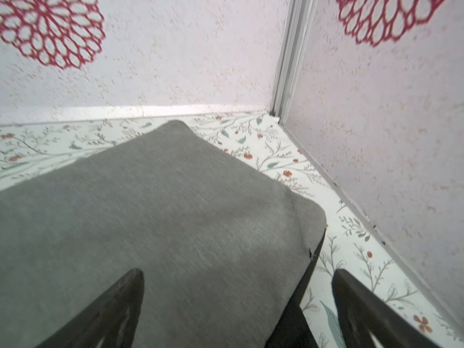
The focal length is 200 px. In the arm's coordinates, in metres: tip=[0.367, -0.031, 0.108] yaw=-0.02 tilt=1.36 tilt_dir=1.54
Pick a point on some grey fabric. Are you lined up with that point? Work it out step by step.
Grey fabric: pixel (215, 290)
Where the gripper would land if lowered straight down: (232, 343)
Error right in the image ~ -0.018 m
Error up in the image ~ 0.037 m
Image right, in the arm's axes = (cos(yaw), sin(yaw)) = (cos(-0.02), sin(-0.02)) = (1.000, -0.020)
Image up, in the arm's axes = (-sin(yaw), cos(yaw)) = (0.020, 1.000)
Move = error right * image right + error up * image up = -0.018 * (1.000, -0.020) + 0.037 * (0.020, 1.000) = (-0.017, 0.037) m
Goal = tip + move = (0.367, -0.031) + (-0.017, 0.037) = (0.350, 0.006) m
Distance to move = sqrt((-0.017)**2 + 0.037**2) = 0.041 m
Lined up (within 0.02 m)? 0.041 >= 0.02, so no
